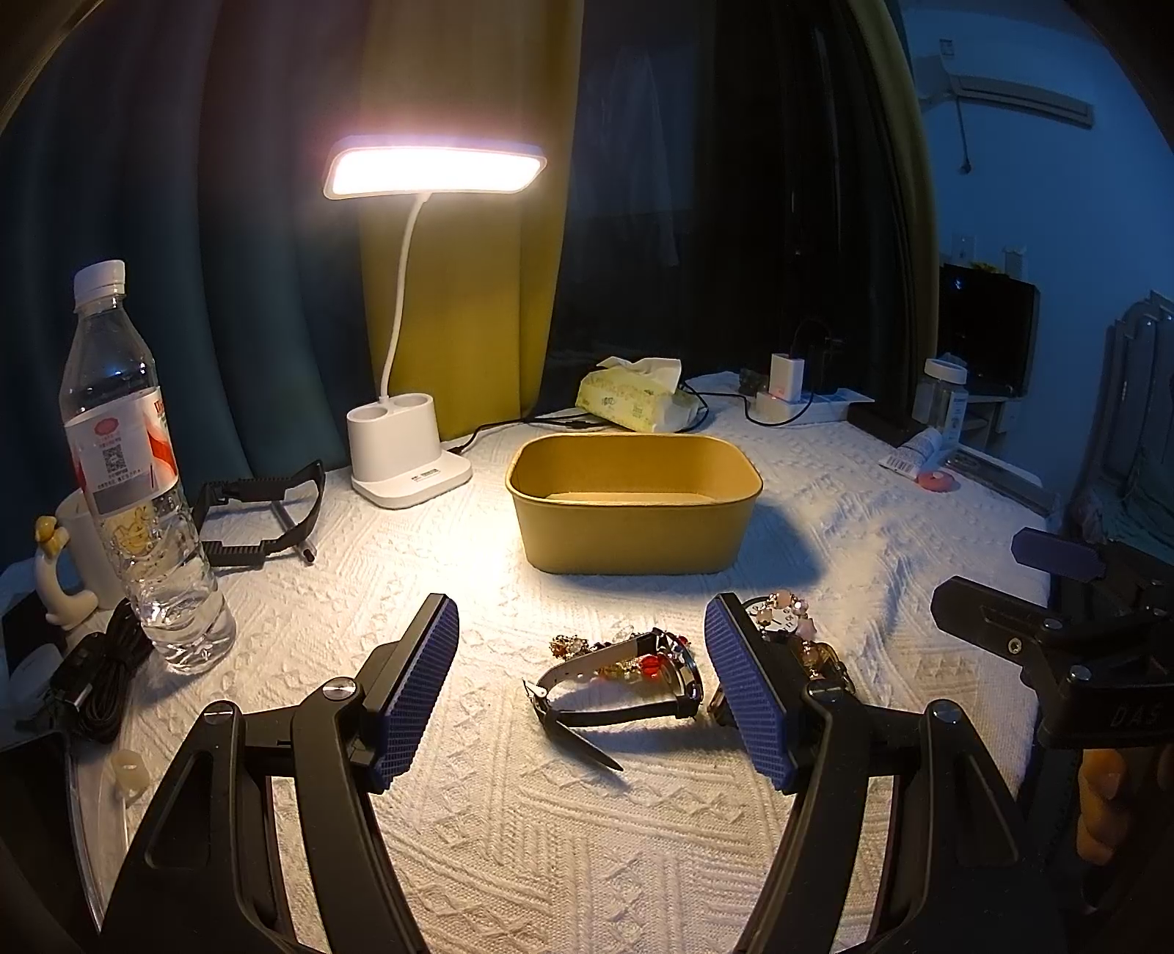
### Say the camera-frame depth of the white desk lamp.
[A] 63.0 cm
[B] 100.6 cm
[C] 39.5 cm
[C]

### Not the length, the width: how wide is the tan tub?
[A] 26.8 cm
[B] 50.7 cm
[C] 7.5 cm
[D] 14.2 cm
[D]

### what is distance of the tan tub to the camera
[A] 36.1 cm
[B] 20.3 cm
[A]

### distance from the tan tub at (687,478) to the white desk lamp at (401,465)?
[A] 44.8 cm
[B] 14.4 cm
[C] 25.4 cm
[C]

